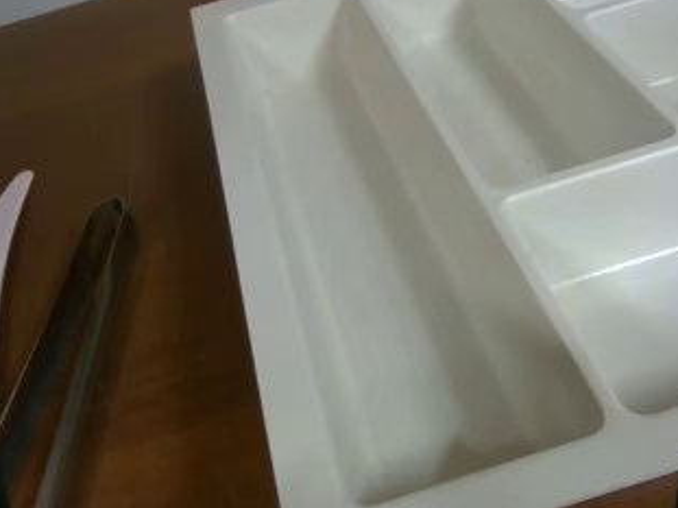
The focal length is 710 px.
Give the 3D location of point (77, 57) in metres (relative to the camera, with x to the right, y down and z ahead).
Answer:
(-0.184, -0.138, 0.495)

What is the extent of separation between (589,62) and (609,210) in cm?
8.3

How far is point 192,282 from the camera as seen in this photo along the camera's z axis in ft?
1.054

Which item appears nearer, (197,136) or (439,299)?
(439,299)

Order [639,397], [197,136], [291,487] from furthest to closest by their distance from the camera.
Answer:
[197,136]
[639,397]
[291,487]

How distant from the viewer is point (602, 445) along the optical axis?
0.595 ft

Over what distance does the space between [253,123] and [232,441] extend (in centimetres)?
13.8

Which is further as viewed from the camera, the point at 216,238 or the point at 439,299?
the point at 216,238

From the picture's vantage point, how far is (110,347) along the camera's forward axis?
0.303 m

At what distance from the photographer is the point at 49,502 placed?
0.254m

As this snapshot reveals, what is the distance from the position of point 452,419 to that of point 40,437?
0.159 metres

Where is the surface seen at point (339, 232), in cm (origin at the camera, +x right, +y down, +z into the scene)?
(0.0, -1.0, 32.2)

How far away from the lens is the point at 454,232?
0.910ft

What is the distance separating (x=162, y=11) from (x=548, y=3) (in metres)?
0.301

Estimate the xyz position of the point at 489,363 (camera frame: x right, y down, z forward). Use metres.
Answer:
(0.055, 0.040, 0.259)

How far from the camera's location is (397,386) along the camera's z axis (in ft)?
0.856

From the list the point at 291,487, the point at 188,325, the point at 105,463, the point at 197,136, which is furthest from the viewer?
the point at 197,136

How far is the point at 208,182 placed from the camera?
1.211 feet

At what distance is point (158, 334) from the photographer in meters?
0.303

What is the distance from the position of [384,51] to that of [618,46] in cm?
11.4

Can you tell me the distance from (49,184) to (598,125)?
28.9 cm

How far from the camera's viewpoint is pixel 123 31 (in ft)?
1.672

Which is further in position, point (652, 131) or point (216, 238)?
point (216, 238)
